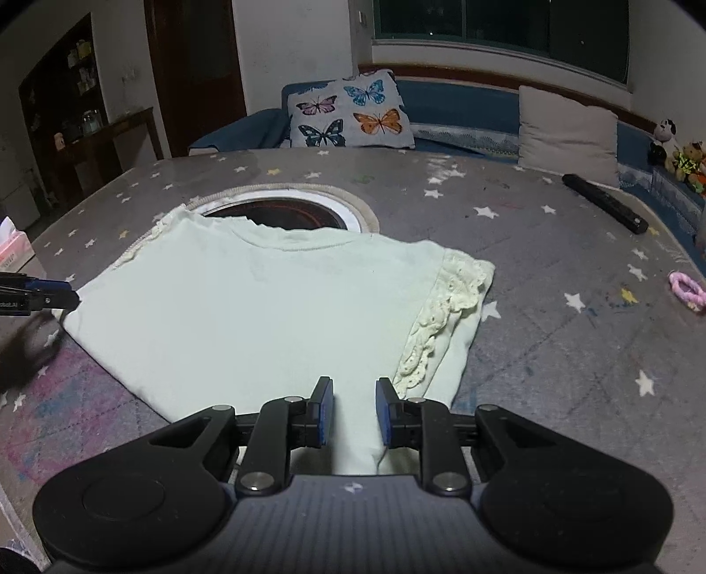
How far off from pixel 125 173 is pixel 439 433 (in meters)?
0.94

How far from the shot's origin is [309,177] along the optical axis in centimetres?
45.0

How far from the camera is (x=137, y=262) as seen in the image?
313 millimetres

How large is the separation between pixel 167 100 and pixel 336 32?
1508mm

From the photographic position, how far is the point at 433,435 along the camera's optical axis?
76mm

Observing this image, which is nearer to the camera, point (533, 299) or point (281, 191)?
point (533, 299)

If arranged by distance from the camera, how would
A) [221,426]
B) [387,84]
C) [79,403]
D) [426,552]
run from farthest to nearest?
[387,84] > [79,403] > [221,426] > [426,552]

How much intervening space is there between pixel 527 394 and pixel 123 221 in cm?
56.4

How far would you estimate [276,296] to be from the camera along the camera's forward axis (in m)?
0.26

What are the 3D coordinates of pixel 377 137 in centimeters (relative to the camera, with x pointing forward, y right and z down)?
(143.9, 11.9, -81.1)

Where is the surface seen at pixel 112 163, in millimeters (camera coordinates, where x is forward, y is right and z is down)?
(2402, -2404, -1420)

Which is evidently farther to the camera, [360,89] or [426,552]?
[360,89]

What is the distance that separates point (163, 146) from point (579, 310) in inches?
121.80

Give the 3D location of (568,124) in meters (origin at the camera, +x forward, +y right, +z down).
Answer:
(1.214, 1.103, -0.925)

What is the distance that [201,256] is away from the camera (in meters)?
0.31

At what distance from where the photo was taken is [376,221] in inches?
13.33

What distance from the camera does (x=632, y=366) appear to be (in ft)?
0.59

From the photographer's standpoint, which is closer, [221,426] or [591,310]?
[221,426]

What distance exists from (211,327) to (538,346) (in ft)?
0.79

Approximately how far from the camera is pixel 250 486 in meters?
0.05

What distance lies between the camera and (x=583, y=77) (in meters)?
1.50

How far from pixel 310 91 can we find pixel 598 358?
5.977 feet

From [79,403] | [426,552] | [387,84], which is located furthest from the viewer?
[387,84]
